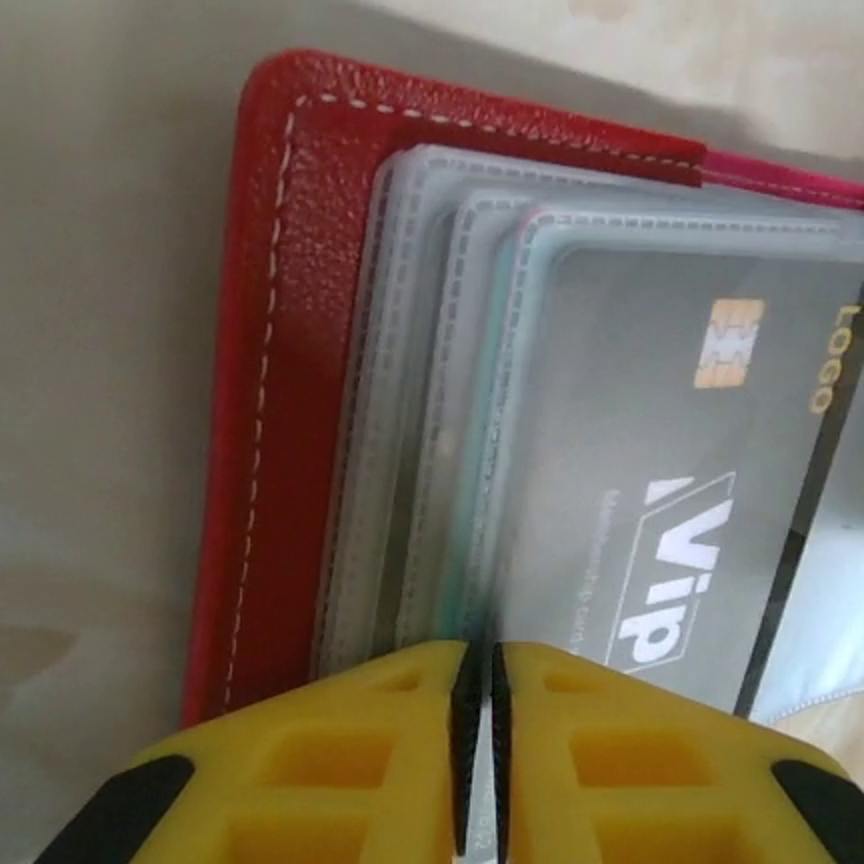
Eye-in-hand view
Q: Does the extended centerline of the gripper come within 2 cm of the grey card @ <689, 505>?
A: no
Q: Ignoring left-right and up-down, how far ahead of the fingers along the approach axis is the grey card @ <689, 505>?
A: The grey card @ <689, 505>: 0.015 m.
